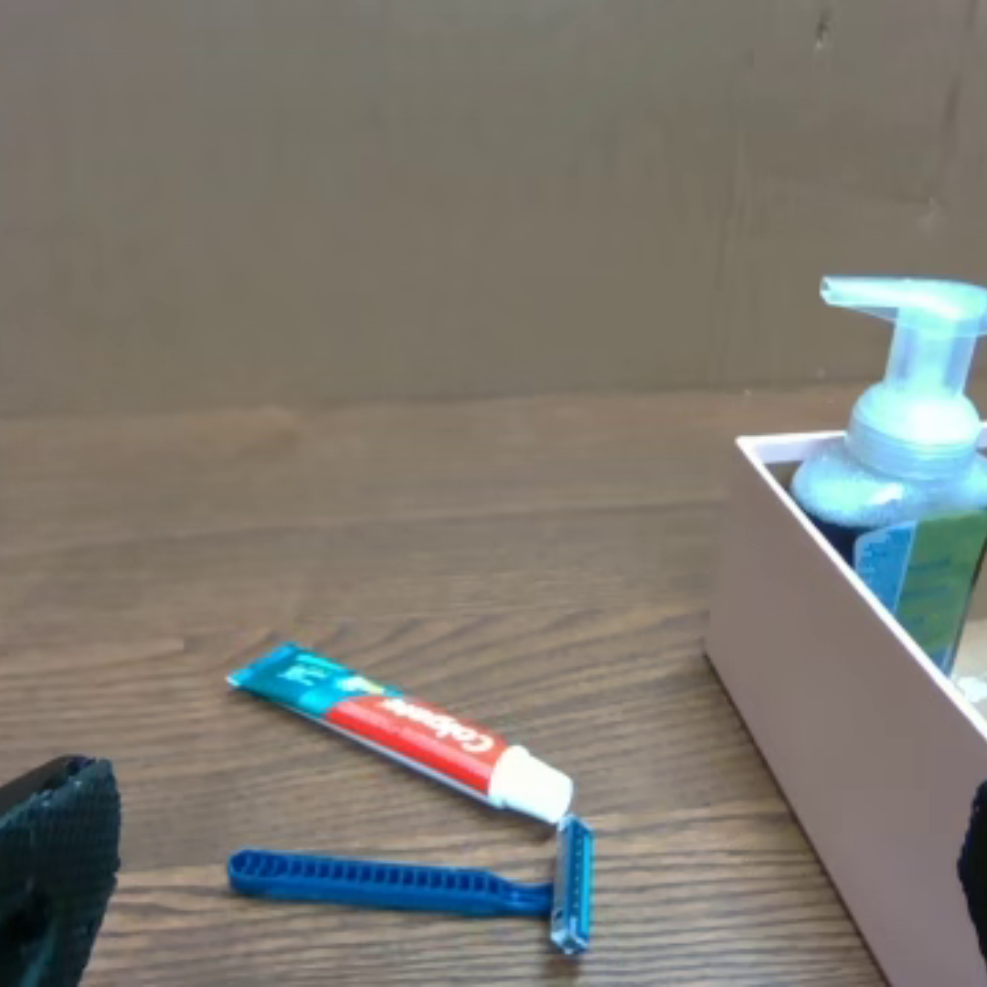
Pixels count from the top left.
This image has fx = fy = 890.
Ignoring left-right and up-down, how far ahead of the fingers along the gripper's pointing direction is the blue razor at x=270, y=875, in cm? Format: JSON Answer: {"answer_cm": 12.3}
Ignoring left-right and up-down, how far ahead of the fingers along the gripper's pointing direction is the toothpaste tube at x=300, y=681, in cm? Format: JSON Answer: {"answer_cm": 20.9}
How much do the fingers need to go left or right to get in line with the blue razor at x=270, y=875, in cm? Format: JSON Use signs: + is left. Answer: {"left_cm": 8.2}
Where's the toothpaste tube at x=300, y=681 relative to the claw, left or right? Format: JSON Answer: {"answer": "left"}
